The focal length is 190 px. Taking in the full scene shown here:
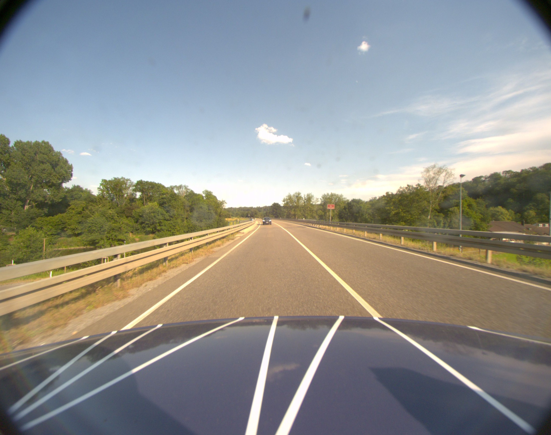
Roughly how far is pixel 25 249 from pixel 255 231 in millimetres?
28350

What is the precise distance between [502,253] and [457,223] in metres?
45.1

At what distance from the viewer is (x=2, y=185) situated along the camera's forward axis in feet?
198

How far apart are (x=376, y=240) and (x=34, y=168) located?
104 meters

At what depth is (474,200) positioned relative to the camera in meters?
46.5

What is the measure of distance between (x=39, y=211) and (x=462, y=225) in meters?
129

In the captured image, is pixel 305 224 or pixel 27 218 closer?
pixel 305 224

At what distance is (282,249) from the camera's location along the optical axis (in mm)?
9435

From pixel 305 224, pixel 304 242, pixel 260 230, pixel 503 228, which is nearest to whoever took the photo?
pixel 304 242

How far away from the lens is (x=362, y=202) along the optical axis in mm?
61155

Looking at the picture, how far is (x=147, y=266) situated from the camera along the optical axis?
5.03 metres

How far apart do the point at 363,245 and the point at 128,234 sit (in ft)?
274

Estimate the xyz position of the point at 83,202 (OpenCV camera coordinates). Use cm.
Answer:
(-7048, -630, 7079)

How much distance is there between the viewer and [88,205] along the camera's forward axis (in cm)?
7513

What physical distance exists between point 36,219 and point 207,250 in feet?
289

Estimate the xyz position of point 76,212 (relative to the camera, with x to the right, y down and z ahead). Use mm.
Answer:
(-69519, -2519, 67367)

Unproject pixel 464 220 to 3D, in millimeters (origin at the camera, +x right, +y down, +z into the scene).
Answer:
(42045, 100, 43253)

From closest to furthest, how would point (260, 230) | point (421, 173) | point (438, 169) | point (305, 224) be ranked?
1. point (260, 230)
2. point (305, 224)
3. point (438, 169)
4. point (421, 173)

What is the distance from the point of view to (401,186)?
3925cm

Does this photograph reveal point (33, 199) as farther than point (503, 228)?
Yes

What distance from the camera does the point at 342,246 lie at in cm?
970

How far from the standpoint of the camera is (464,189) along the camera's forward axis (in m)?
43.8
